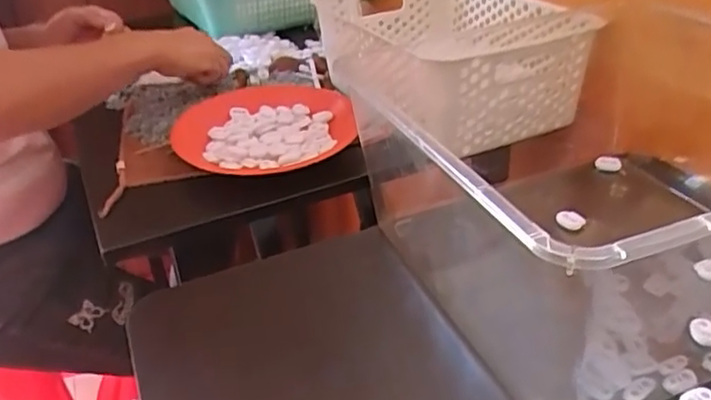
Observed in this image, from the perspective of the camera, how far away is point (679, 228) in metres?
0.26

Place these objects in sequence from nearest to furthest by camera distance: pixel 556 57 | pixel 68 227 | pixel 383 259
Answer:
pixel 383 259, pixel 556 57, pixel 68 227

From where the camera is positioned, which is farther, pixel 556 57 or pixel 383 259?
pixel 556 57

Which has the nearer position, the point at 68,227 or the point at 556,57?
the point at 556,57

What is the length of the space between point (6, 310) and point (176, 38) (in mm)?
371

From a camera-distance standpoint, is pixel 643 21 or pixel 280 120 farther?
pixel 280 120

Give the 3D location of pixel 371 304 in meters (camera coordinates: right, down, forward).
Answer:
(0.012, 0.080, 0.486)

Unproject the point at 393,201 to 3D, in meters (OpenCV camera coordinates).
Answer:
(0.039, 0.001, 0.648)

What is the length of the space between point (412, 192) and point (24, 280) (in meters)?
0.46

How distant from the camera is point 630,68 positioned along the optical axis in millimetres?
585

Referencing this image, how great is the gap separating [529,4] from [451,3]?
5.95 inches

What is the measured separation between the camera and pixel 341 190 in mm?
590

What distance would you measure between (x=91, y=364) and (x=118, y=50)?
398 millimetres

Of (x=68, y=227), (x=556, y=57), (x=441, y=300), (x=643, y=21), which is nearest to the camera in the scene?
(x=441, y=300)

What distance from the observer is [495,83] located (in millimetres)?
601

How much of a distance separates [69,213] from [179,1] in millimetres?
376

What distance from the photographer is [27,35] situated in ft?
2.64

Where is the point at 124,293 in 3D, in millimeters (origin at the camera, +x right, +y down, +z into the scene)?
(-289, 116, 793)

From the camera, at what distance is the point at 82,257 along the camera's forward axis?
0.75 meters

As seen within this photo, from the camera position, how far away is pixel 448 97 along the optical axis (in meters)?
0.58

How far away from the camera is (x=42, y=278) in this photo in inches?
29.16

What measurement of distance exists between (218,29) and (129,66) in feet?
1.35

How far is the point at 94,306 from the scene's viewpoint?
76.2cm
